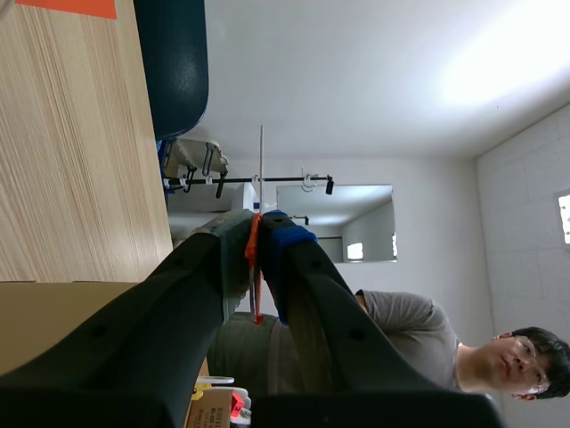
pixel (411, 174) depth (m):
2.67
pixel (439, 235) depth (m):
2.62
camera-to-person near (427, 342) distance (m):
0.94
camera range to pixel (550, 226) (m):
2.00
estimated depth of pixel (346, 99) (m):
1.81
